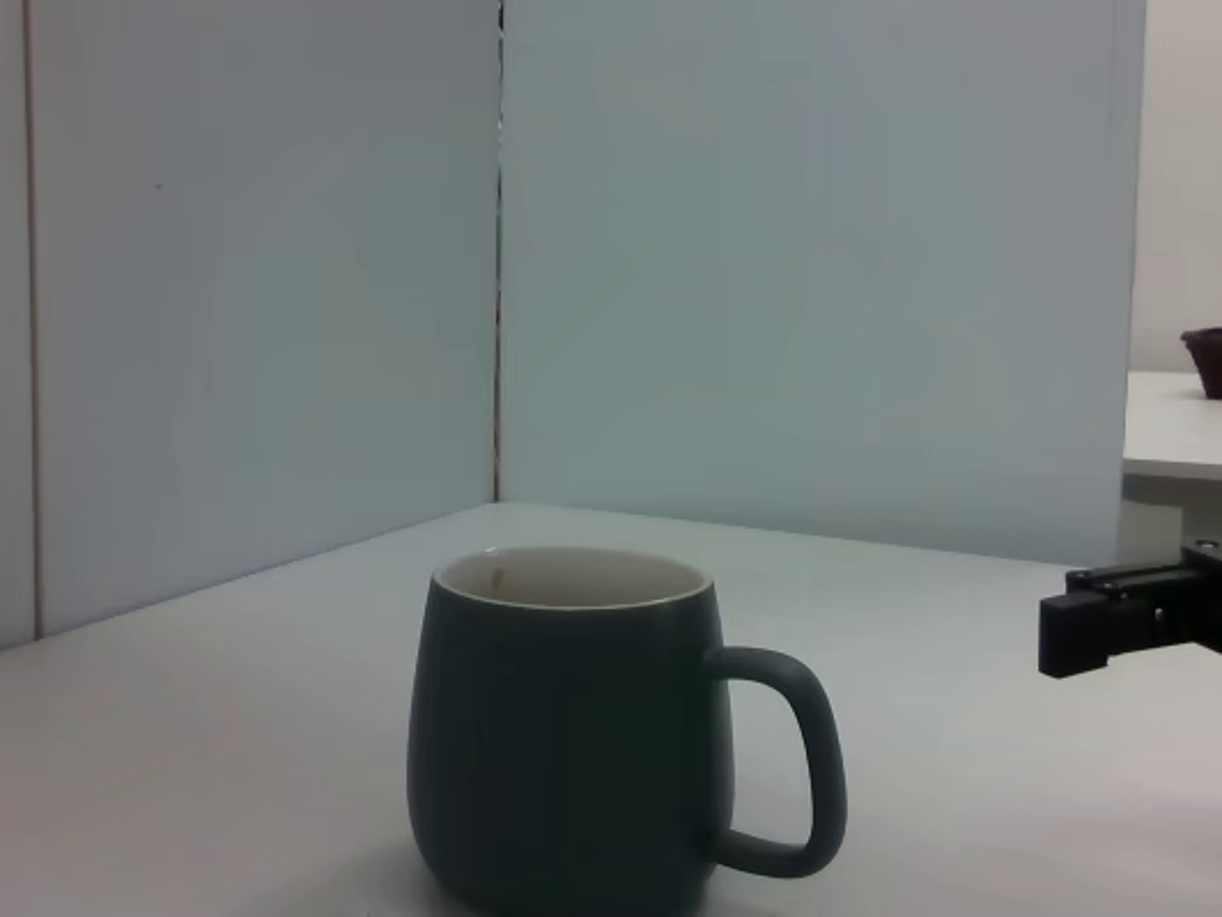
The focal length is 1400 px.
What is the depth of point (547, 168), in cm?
91.3
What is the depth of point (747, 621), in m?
0.671
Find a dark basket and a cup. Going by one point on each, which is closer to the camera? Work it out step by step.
Dark basket: pixel (1218, 348), depth: about 211.7 cm
Cup: pixel (570, 715), depth: about 36.3 cm
Comparison: 36.3 < 211.7
Closer to the camera: cup
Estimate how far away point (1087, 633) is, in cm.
39.4
